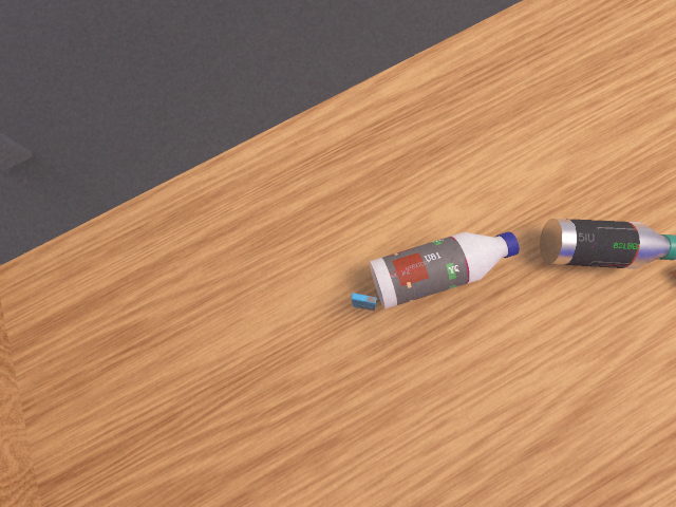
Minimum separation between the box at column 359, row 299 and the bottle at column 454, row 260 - 0.7 centimeters
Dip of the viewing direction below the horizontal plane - 72°
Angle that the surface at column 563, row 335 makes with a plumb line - 90°
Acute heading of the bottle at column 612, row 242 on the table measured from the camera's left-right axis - 5°
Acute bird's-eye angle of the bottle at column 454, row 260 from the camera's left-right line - 16°
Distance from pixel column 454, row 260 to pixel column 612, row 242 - 17.7 centimeters
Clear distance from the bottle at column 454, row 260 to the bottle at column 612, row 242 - 4.1 centimeters
